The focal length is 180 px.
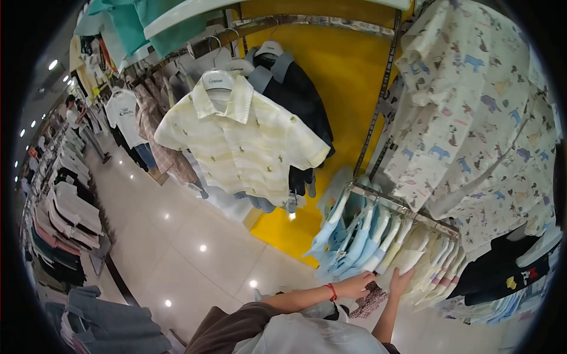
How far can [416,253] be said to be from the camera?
44.1 cm

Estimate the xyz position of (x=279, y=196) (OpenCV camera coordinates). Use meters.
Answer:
(-0.031, 0.035, 0.558)

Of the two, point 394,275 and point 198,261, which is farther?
point 198,261

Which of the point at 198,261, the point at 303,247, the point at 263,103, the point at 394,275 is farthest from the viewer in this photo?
the point at 198,261

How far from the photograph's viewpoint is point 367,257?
1.678ft

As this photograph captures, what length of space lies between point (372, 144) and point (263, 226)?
0.987 meters

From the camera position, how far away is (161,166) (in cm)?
59.8

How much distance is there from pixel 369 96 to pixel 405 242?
55.0 cm

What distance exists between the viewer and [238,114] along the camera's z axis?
344 mm

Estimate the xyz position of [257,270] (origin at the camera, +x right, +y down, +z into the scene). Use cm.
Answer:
(-24.8, 65.8, 127.9)

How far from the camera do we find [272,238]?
4.207 ft

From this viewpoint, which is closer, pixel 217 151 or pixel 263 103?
pixel 263 103

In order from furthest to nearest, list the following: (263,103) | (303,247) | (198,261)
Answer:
(198,261), (303,247), (263,103)

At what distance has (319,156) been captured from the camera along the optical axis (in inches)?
14.80

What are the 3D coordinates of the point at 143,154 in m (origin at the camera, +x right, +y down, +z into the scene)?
(-1.216, -0.250, 1.130)

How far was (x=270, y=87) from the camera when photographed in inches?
13.72

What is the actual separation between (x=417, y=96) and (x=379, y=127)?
0.410 m

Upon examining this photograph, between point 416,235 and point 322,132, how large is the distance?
0.556 metres

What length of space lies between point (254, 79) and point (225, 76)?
0.064m

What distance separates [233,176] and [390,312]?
2.083 ft

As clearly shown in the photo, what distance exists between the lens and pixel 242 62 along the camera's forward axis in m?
0.322

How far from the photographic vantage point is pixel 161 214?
4.856ft
